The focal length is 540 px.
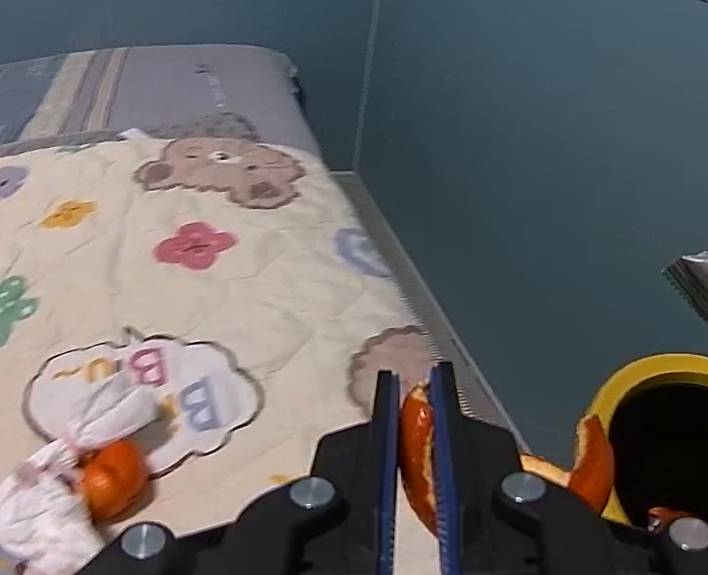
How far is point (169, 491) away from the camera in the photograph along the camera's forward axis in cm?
34.0

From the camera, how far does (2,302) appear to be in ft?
1.51

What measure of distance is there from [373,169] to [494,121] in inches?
30.28

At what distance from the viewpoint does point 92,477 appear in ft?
1.03

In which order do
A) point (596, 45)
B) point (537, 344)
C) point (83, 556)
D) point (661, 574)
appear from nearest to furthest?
point (661, 574)
point (83, 556)
point (596, 45)
point (537, 344)

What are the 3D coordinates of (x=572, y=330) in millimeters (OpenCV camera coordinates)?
(357, 74, 840)

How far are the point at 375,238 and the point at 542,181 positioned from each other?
76.4 centimetres

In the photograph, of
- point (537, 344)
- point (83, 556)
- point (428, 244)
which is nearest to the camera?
point (83, 556)

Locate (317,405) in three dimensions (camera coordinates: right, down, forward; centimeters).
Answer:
(-2.8, 9.0, 40.8)

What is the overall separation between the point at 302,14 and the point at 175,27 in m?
0.41

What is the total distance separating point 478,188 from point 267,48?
869 millimetres

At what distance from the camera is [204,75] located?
1206 mm

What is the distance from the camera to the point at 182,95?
107.5 cm

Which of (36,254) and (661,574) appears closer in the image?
(661,574)

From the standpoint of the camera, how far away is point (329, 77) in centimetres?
170.1

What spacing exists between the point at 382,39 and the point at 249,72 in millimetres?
527

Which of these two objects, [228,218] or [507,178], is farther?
[507,178]

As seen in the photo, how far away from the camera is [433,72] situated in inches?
49.30

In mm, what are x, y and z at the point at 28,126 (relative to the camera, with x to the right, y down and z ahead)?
(-678, -314, 931)

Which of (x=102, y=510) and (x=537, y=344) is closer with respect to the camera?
(x=102, y=510)

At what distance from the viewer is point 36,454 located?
33.2 cm

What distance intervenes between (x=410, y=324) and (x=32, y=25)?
1.58m

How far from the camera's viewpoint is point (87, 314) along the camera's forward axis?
46.8 cm
